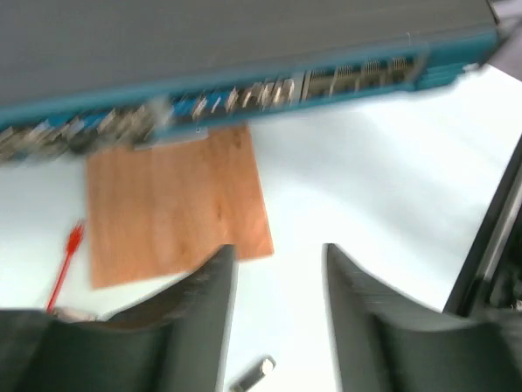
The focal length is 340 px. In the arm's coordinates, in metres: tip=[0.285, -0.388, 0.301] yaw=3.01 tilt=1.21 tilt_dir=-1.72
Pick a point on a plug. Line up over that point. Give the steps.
Plug: at (75, 234)
Spot straight below the gripper: (268, 301)
Offset right in the image ≈ -0.241 m
Offset up in the image ≈ 0.079 m
Image right, in the arm's axes = (cos(yaw), sin(yaw)) = (cos(3.01), sin(3.01)) = (-0.991, 0.131)
Image up, in the arm's axes = (-sin(yaw), cos(yaw)) = (-0.131, -0.991)
Move = offset right × image right + offset up × image up = -0.241 × (-0.991, 0.131) + 0.079 × (-0.131, -0.991) = (0.228, -0.110) m
Target = tip + move = (0.285, -0.388) + (0.228, -0.110) = (0.513, -0.498) m
Distance to move = √(0.228² + (-0.110)²) = 0.253 m
Lined up to begin with (within 0.02 m)? 0.253 ≥ 0.02, so no
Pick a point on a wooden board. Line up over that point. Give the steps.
Wooden board: at (175, 201)
Spot straight below the gripper: (268, 301)
Offset right in the image ≈ -0.121 m
Offset up in the image ≈ 0.122 m
Image right, in the arm's axes = (cos(yaw), sin(yaw)) = (cos(3.01), sin(3.01)) = (-0.991, 0.131)
Image up, in the arm's axes = (-sin(yaw), cos(yaw)) = (-0.131, -0.991)
Move = offset right × image right + offset up × image up = -0.121 × (-0.991, 0.131) + 0.122 × (-0.131, -0.991) = (0.104, -0.137) m
Target = tip + move = (0.285, -0.388) + (0.104, -0.137) = (0.389, -0.525) m
Distance to move = √(0.104² + (-0.137)²) = 0.172 m
Lined up to begin with (within 0.02 m)? 0.172 ≥ 0.02, so no
